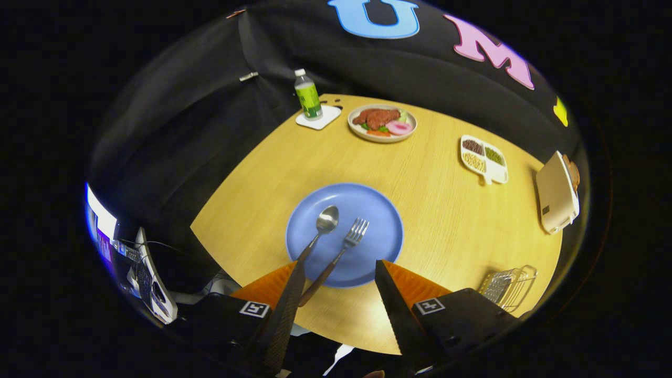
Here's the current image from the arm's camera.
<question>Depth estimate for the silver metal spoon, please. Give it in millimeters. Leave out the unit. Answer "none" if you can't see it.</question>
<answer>304</answer>
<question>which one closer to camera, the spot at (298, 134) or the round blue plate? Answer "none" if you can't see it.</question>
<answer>round blue plate</answer>
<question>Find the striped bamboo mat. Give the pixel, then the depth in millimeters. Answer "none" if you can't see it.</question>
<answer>none</answer>
